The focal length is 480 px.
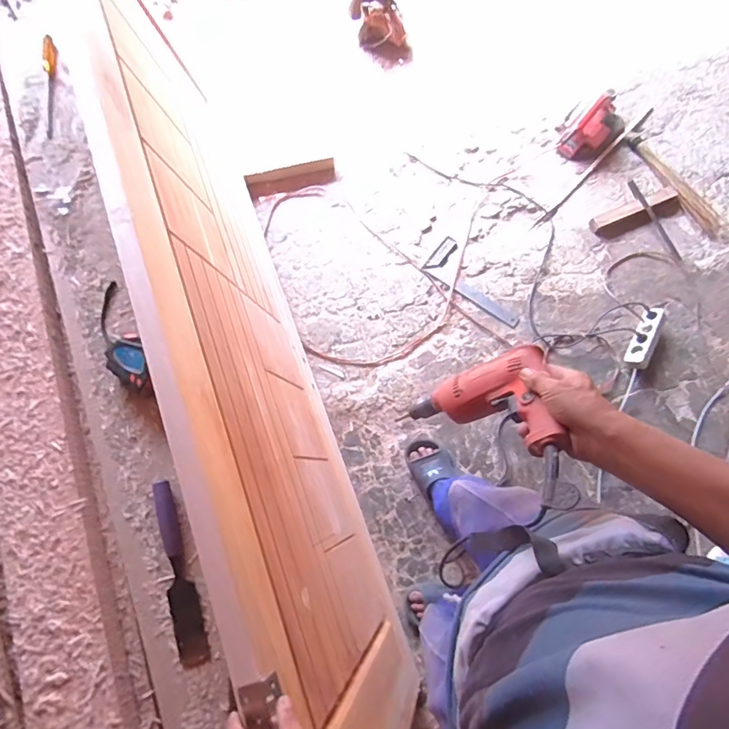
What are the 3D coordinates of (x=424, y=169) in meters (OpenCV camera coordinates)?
(0.207, -0.663, 1.666)

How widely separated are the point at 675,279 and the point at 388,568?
1.25 meters

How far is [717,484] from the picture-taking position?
0.40 metres

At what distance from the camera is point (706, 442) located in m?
1.35

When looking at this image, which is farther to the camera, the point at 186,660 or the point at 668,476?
the point at 186,660

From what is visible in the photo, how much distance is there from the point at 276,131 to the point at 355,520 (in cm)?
127.2

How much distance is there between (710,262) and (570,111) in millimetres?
718

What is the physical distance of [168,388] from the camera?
644 millimetres

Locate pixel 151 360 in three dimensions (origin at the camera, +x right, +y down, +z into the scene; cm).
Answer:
(-28.1, -0.4, 65.3)

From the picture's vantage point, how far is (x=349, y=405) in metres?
1.42

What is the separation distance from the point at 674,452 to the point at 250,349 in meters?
0.77

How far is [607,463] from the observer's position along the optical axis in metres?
0.48

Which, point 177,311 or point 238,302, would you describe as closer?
point 177,311

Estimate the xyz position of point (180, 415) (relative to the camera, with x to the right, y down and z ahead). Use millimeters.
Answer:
(-238, 68, 635)

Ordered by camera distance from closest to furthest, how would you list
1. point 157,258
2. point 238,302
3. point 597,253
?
point 157,258 → point 238,302 → point 597,253

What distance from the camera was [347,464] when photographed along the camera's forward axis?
4.494 feet

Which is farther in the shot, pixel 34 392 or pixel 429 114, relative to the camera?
pixel 429 114

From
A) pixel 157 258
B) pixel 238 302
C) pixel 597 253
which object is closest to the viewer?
pixel 157 258

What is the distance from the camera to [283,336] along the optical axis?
129.5 centimetres

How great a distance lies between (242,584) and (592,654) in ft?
1.40

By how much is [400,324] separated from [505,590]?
109.5 centimetres

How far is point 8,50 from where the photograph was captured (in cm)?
95.3

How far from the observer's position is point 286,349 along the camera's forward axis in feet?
4.20
